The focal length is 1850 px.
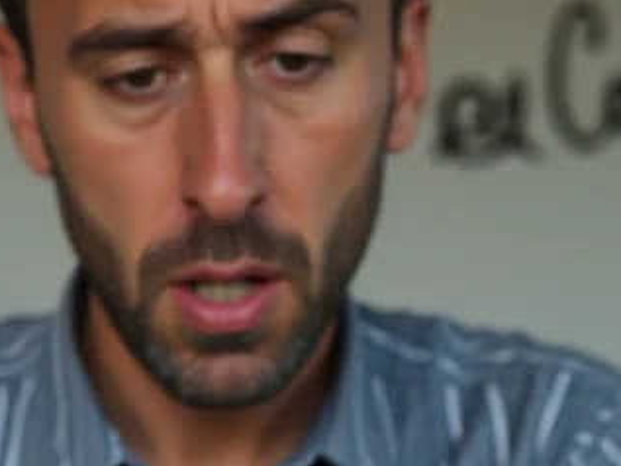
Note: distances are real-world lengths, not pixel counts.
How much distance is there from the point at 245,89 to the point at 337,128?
0.06m

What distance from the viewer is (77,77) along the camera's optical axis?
1.20m

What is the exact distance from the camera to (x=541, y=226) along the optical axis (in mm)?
5777

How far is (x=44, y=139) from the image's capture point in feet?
4.15

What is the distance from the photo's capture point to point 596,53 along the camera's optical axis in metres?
5.78

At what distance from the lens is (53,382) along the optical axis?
1318mm

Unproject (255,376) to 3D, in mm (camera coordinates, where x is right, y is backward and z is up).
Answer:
(-35, -1170, -91)

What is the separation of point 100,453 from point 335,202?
0.26 meters

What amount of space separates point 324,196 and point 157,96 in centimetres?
12

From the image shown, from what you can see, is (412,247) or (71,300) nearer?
(71,300)

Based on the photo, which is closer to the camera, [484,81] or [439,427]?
[439,427]

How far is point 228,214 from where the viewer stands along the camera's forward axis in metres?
1.14

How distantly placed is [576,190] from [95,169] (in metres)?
4.68

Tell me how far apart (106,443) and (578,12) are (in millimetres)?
4665

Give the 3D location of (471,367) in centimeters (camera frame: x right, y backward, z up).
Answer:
(12, -139, -10)

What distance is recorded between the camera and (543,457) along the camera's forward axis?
128 centimetres

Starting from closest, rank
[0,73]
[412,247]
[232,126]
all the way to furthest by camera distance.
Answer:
[232,126] < [0,73] < [412,247]

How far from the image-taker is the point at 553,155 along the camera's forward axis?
579 centimetres

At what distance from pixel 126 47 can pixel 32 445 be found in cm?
31

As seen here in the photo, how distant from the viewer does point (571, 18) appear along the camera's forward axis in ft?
19.0

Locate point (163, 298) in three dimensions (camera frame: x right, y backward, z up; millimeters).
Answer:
(-93, -1169, -42)

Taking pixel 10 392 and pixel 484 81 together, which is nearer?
pixel 10 392

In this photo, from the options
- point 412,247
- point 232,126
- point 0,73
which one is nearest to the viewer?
point 232,126
